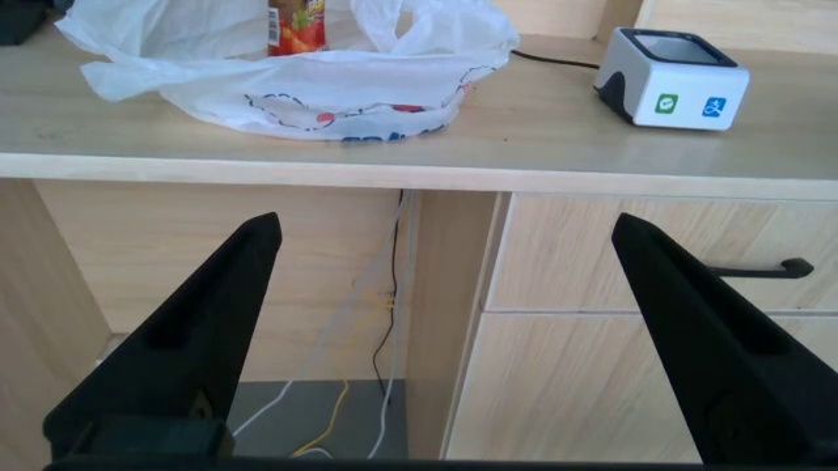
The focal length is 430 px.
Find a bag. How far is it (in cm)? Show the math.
Location: (301, 79)
Edges: (81, 69), (496, 69)
Apparent span = 496 − 81 = 415 px
Real span ≈ 30.3 cm
Depth = focal length × real span / apparent span = 430 × 30.3 / 415 = 31.4 cm
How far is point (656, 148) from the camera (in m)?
0.37
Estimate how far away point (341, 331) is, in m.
1.07
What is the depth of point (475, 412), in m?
0.53
